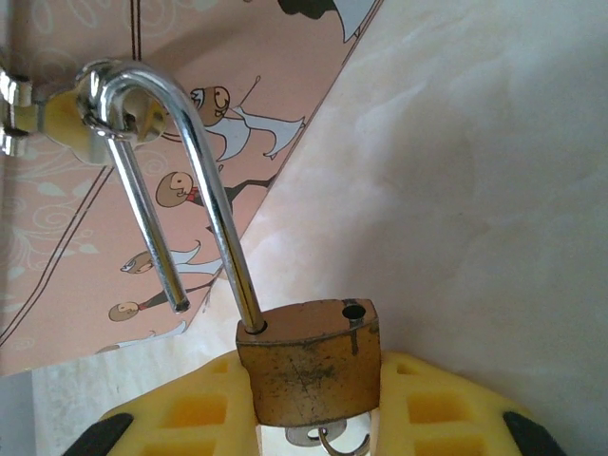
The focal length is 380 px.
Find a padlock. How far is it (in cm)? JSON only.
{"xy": [309, 361], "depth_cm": 7.5}
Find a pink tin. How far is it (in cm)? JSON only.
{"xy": [142, 57], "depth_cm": 7.4}
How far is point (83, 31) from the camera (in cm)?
6.6
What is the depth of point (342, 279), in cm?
10.3
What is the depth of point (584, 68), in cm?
6.2
